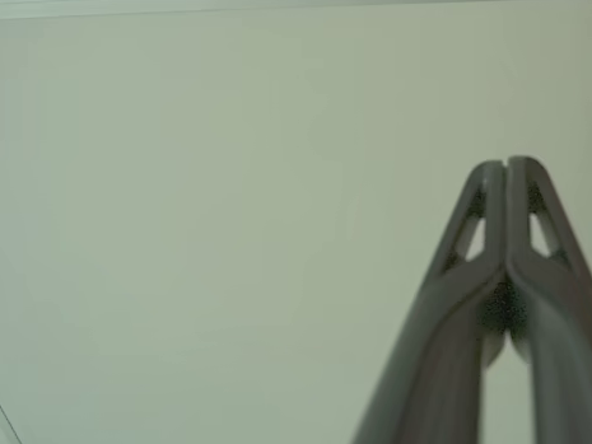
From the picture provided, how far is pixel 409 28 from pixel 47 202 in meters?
0.466

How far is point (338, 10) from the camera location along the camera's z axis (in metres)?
0.664

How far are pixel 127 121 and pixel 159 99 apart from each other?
0.045 meters

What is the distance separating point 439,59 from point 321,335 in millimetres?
421

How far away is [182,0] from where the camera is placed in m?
0.673

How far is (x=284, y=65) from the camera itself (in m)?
0.707

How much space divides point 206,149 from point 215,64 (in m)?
0.104

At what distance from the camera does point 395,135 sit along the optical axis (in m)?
0.732

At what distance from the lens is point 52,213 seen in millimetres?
839

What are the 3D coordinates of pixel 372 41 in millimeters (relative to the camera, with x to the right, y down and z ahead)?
(78, -196, 673)

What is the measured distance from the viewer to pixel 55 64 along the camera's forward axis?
29.11 inches

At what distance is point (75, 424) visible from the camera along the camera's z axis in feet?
3.412

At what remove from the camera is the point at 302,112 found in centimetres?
73.6

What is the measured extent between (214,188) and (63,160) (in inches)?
6.51

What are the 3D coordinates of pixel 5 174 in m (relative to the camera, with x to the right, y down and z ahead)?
(-0.317, -0.059, 0.822)

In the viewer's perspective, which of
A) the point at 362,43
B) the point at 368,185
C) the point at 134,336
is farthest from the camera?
the point at 134,336

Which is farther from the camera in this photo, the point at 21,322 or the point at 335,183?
the point at 21,322

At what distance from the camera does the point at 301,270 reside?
33.35 inches

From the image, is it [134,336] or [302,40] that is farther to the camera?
[134,336]

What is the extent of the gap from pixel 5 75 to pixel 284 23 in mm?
300

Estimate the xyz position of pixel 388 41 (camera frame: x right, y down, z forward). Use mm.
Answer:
(95, -195, 666)

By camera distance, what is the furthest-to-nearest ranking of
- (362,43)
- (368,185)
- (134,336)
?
(134,336), (368,185), (362,43)
